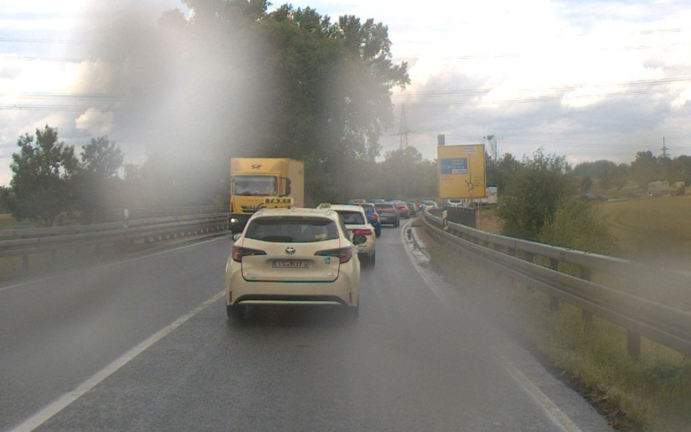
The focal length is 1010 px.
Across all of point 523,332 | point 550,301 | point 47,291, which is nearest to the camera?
point 523,332

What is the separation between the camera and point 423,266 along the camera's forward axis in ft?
83.1

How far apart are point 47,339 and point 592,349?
590 centimetres

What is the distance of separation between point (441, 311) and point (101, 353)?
587 centimetres

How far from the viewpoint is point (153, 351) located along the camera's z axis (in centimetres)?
1041

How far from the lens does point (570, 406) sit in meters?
7.72

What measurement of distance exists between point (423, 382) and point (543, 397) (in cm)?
114

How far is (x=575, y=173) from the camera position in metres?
28.0

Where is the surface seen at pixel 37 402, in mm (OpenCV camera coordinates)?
(-2390, 1377, 7834)

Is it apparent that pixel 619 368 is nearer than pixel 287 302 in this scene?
Yes

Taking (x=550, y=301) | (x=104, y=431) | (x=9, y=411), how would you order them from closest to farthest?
(x=104, y=431) < (x=9, y=411) < (x=550, y=301)

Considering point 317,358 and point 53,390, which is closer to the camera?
point 53,390

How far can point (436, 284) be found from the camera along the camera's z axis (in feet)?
63.8

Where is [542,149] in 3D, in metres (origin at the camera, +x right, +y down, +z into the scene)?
(5.53, -1.78, 28.16)

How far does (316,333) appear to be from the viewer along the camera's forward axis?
38.9 ft

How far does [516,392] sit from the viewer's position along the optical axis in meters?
8.33

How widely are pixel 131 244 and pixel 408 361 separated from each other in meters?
24.1

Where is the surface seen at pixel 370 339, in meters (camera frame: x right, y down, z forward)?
(0.29, 1.35, 11.55)

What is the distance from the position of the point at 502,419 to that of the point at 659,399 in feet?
4.07

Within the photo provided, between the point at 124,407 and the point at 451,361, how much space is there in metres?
3.40

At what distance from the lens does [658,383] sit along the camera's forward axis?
8.17m

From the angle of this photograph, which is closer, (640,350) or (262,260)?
(640,350)

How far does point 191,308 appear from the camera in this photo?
577 inches
